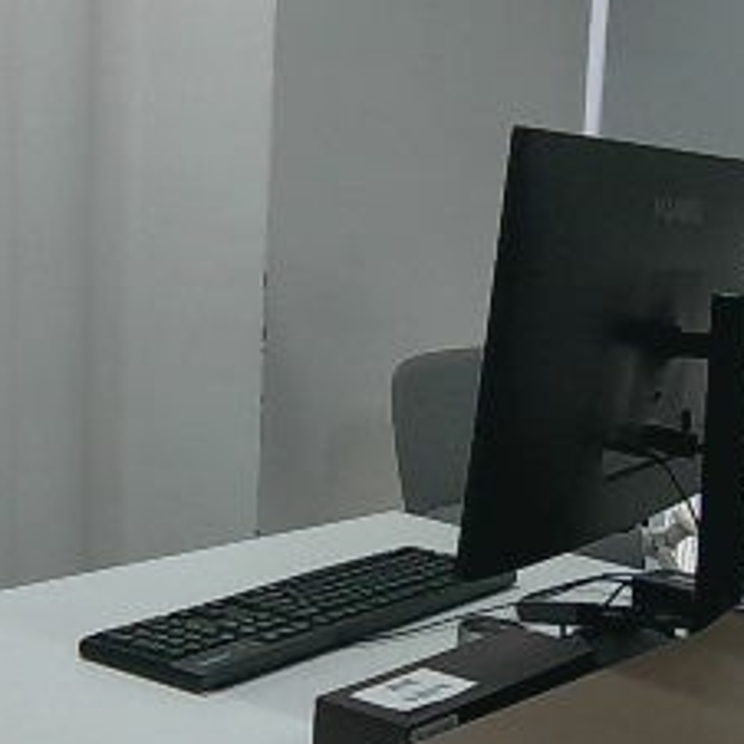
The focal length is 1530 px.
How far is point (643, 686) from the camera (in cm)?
97.1
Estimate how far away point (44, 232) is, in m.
2.543
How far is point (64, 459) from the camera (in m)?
2.606
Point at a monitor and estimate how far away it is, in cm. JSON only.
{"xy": [613, 386], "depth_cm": 120.8}
